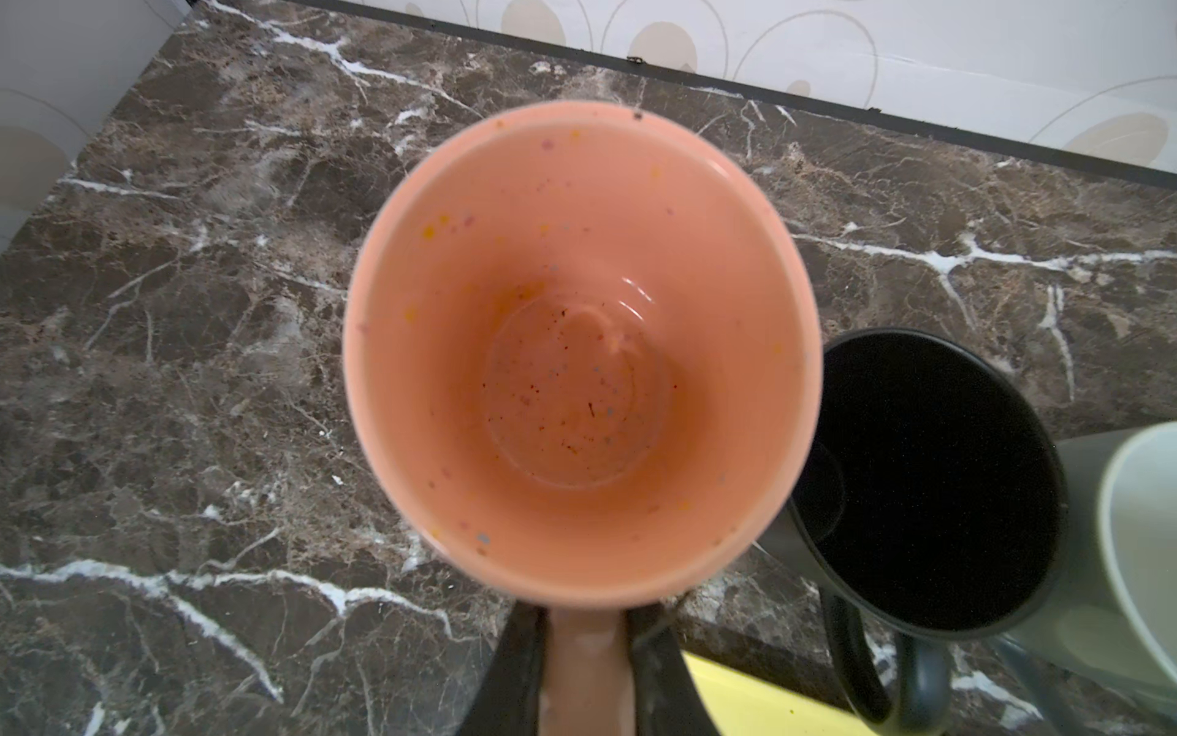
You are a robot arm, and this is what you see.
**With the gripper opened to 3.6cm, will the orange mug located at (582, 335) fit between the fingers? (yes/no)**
no

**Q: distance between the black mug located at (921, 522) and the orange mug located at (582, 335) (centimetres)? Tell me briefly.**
Best guess: 15.9cm.

